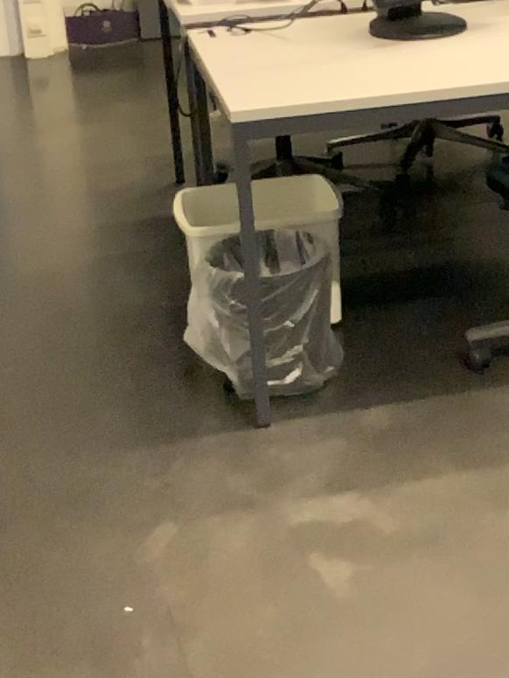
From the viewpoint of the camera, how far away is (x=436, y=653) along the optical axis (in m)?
2.38

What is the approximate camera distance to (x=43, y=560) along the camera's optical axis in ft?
8.97

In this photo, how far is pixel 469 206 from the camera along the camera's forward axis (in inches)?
167

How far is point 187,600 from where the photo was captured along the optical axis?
2.58 m

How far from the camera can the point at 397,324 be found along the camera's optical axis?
3.55 meters

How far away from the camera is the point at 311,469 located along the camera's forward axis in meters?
2.96

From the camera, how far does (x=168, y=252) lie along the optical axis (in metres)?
4.12

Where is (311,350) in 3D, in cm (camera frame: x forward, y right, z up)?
(324, 13, -3)

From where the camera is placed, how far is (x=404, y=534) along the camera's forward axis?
271 cm

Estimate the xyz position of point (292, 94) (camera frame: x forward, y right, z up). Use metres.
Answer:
(2.93, 0.08, 0.51)

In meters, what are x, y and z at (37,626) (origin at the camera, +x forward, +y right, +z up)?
(2.55, -0.37, -0.49)

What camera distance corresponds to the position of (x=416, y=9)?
3.40 meters
